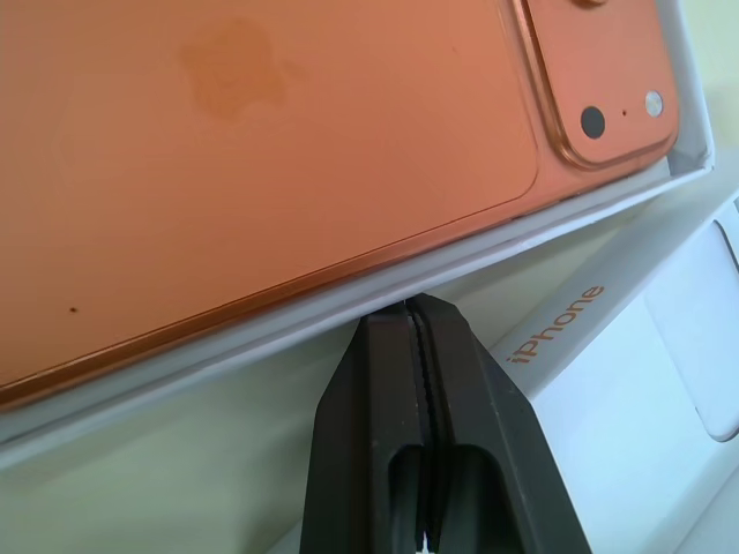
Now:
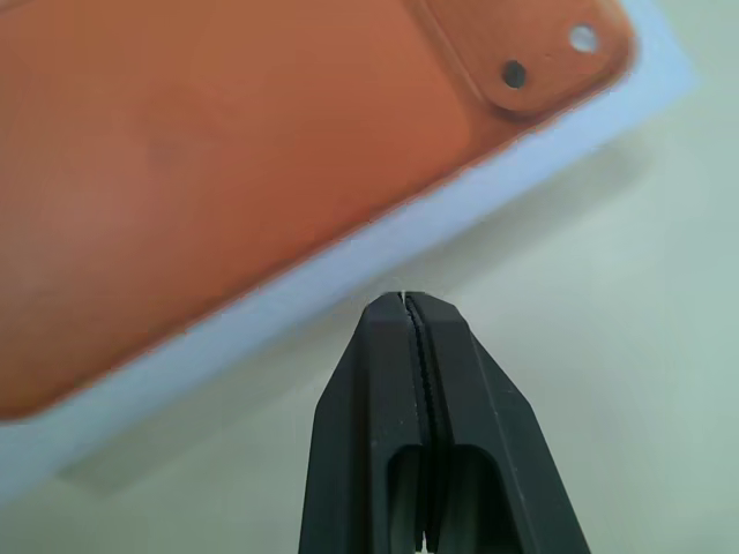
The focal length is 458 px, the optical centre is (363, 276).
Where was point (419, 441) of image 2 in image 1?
on the gripper
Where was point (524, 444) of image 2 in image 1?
on the gripper
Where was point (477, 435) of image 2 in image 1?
on the gripper
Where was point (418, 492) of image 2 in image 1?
on the gripper
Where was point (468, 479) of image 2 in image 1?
on the gripper
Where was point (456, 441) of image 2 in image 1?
on the gripper
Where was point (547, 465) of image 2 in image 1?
on the gripper
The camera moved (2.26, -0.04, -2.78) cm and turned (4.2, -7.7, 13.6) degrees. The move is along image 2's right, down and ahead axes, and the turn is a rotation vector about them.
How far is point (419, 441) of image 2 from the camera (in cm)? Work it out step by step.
In image 1: it moves with the camera, so can't triangulate
Estimated depth ≈ 5.9 cm
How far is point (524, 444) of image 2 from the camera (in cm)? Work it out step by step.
In image 1: it moves with the camera, so can't triangulate
Estimated depth ≈ 6.1 cm
